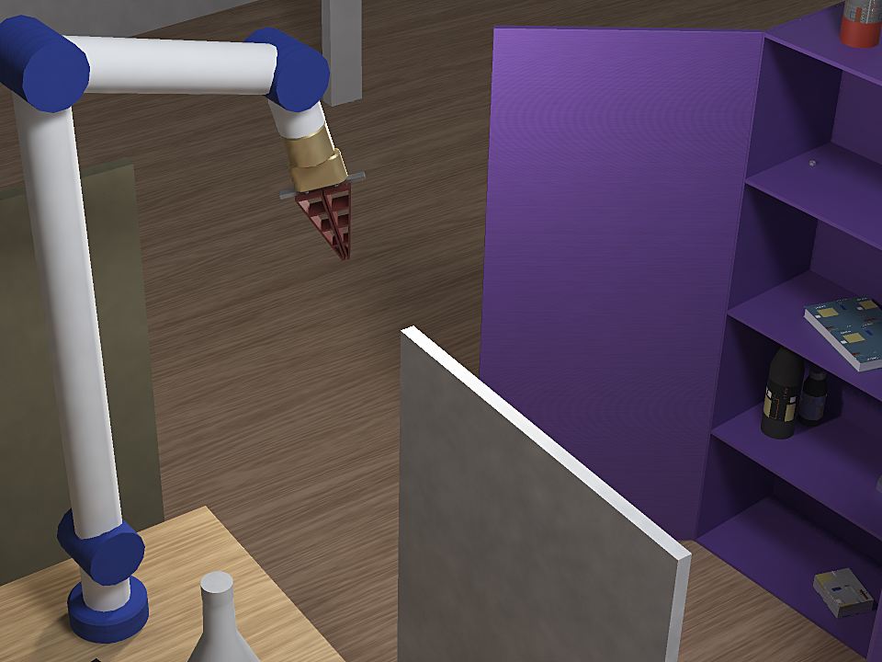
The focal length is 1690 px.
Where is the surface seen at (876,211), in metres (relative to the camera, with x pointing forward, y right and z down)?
(2.660, 0.686, -0.188)

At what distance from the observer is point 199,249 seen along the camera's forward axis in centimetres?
402.2

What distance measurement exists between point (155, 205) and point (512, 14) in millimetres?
1571

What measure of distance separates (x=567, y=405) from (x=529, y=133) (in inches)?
21.37

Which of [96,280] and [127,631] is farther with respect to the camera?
[96,280]

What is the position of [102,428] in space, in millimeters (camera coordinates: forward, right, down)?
(1782, -358, 103)

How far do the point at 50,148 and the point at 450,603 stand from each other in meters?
0.991

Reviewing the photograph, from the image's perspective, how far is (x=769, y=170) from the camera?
277.0 cm

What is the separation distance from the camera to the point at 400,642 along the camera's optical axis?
2.496 metres

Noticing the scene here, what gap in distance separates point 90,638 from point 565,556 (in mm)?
564

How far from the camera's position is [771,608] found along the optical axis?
3.018 meters

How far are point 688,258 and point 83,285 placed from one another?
1.384 m

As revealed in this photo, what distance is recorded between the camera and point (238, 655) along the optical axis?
1.595m

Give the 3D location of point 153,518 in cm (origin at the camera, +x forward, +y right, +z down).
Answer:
(229.8, -39.1, 25.5)

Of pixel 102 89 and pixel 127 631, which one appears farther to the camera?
pixel 127 631

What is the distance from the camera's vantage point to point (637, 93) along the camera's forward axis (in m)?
2.659

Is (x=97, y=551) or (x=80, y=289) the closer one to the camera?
(x=80, y=289)

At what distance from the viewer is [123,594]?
1.913 m

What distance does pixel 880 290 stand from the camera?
289.1 cm

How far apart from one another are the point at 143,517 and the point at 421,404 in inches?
16.31

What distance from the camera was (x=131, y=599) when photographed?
6.325 ft

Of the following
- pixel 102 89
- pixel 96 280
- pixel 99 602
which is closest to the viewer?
pixel 102 89

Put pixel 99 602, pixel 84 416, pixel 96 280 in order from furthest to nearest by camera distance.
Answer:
1. pixel 96 280
2. pixel 99 602
3. pixel 84 416
